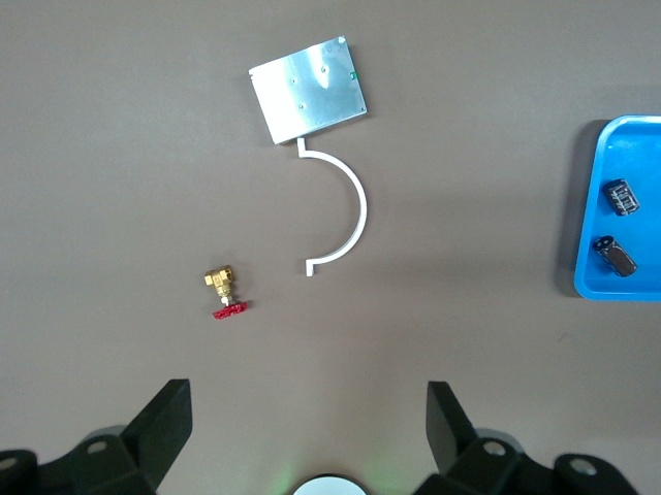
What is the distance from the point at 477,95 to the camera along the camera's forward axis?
0.553 meters

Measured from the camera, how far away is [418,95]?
1.813 ft

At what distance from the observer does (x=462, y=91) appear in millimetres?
552

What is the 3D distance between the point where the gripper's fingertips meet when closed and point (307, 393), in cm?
53.1

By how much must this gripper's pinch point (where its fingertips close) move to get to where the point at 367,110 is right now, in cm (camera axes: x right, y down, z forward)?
(5.4, -24.6, 35.7)

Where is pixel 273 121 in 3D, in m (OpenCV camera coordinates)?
(-0.080, -0.172, 0.524)

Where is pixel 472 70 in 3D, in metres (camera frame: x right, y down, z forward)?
(0.190, -0.249, 0.545)

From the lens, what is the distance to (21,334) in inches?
25.14

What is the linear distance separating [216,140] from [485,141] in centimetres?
38.4

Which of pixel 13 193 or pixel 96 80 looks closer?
pixel 96 80

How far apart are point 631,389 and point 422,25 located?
668mm

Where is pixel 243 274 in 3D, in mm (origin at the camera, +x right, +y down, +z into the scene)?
(-139, 35, 616)

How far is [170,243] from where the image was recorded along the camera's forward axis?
1.983 ft

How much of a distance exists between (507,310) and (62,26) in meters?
0.757

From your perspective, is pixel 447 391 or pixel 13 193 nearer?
pixel 447 391

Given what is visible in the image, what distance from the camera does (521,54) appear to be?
1.771 feet

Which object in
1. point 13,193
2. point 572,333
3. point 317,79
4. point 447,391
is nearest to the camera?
point 447,391

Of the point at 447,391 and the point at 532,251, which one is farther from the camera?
the point at 532,251

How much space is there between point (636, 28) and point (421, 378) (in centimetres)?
58.5

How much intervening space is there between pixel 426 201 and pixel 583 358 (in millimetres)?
374

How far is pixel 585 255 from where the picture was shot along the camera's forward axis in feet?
1.886

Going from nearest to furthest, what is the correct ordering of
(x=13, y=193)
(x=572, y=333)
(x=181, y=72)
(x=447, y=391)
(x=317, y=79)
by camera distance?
(x=447, y=391) → (x=317, y=79) → (x=181, y=72) → (x=13, y=193) → (x=572, y=333)

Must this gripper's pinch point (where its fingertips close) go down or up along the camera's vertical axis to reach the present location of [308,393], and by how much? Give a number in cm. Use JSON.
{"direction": "down", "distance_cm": 17.4}

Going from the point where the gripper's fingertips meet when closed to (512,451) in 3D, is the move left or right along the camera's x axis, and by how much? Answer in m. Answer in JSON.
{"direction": "right", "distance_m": 0.058}

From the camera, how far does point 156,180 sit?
581 millimetres

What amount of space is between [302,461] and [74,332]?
1.431ft

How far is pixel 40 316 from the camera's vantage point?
24.87 inches
